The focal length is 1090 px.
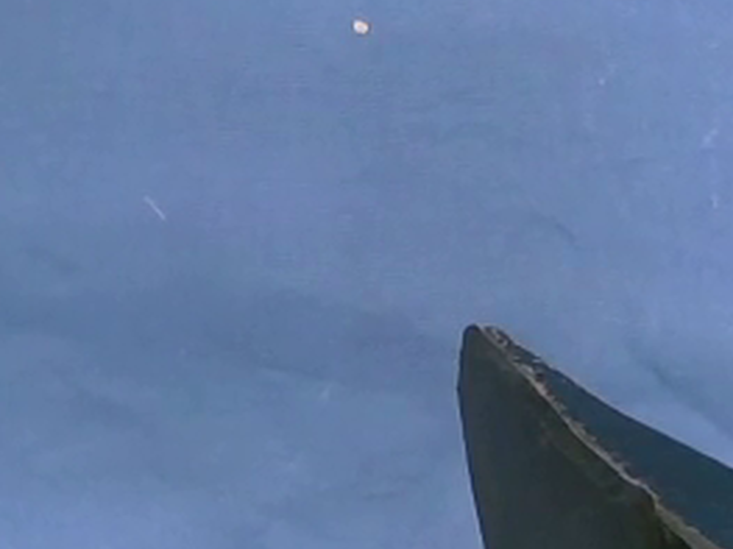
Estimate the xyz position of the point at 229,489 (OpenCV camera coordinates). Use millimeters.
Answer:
(-37, 56, 294)

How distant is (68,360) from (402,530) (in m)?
0.104

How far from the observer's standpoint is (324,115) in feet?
0.890

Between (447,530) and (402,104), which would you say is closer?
(402,104)

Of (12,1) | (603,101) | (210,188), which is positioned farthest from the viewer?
(603,101)

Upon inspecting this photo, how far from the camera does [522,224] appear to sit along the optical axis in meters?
0.292

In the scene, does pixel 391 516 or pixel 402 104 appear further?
pixel 391 516

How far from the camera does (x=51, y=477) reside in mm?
281

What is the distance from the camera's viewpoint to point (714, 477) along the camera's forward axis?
0.322 feet

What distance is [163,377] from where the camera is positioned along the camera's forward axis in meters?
0.280

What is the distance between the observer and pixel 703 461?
10.0 centimetres

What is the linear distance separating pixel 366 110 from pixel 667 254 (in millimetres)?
94

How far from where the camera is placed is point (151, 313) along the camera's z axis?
0.898ft

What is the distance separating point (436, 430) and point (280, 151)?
0.291ft

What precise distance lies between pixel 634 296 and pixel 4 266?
0.167m

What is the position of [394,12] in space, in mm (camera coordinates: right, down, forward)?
(7, -66, 270)

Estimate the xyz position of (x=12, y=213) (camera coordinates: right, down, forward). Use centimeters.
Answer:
(-8.6, -1.5, 25.7)

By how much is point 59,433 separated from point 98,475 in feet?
0.051

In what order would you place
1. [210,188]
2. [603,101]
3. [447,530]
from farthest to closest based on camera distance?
[447,530]
[603,101]
[210,188]

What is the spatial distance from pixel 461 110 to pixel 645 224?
6.1 centimetres

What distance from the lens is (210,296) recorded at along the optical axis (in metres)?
0.276

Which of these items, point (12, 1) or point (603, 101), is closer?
point (12, 1)

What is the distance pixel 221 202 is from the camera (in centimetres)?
27.0
